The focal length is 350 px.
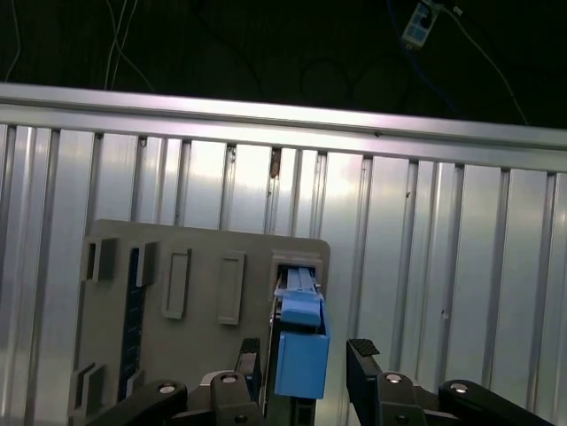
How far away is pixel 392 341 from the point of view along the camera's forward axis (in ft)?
0.998

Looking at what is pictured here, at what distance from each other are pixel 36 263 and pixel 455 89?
1220mm

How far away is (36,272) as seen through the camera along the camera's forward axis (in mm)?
311

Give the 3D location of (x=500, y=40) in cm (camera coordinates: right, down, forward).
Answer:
(70.9, -57.5, 112.4)

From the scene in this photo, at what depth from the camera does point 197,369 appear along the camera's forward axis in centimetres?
29.9

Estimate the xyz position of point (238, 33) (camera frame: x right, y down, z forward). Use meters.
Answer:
(-0.143, -0.612, 1.156)

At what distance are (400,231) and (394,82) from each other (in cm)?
98.0

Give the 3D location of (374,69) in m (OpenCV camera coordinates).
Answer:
(0.300, -0.482, 1.136)

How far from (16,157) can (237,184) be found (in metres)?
0.203

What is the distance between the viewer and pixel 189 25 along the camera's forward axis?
3.819 feet

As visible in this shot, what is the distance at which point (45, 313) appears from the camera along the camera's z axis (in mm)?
311

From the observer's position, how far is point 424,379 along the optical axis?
0.994 feet

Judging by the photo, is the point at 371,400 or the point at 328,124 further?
the point at 328,124

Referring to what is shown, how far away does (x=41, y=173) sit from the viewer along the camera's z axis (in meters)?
0.312

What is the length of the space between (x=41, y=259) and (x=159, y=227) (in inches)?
4.52

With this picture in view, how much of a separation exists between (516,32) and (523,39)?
32 millimetres

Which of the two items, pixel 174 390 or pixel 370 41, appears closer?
pixel 174 390

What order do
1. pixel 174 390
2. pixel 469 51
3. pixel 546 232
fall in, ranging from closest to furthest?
pixel 174 390
pixel 546 232
pixel 469 51

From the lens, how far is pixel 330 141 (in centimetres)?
30.7

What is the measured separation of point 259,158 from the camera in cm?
30.9

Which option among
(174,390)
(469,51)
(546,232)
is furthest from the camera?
(469,51)

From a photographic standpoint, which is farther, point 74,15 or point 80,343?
point 74,15

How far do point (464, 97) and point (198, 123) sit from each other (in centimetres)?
109.8
